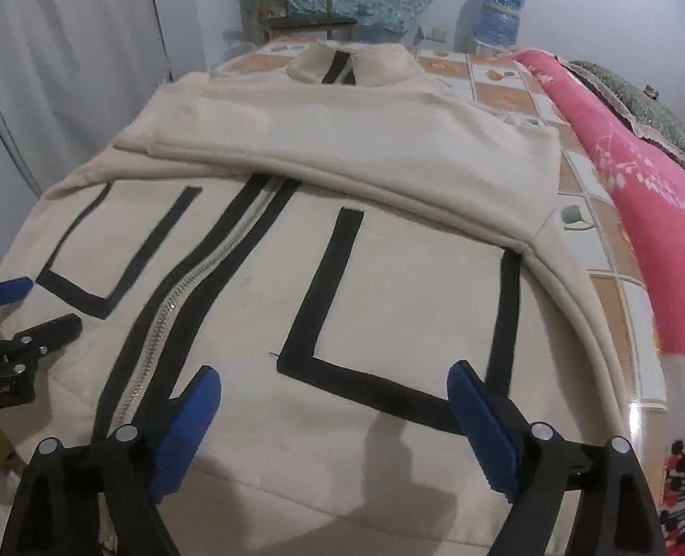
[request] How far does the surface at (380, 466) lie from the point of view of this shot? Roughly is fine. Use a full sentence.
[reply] The picture puts the surface at (380, 466) at a depth of 12 cm.
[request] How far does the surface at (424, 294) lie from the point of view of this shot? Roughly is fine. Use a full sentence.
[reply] The picture puts the surface at (424, 294) at a depth of 17 cm.
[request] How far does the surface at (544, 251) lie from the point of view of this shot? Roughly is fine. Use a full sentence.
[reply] The picture puts the surface at (544, 251) at a depth of 17 cm.
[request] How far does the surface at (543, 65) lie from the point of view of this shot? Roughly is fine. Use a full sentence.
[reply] The picture puts the surface at (543, 65) at a depth of 45 cm.
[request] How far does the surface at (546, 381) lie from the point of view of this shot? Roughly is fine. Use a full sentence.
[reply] The picture puts the surface at (546, 381) at a depth of 14 cm.
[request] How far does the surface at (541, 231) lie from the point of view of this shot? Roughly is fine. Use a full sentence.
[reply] The picture puts the surface at (541, 231) at a depth of 18 cm.
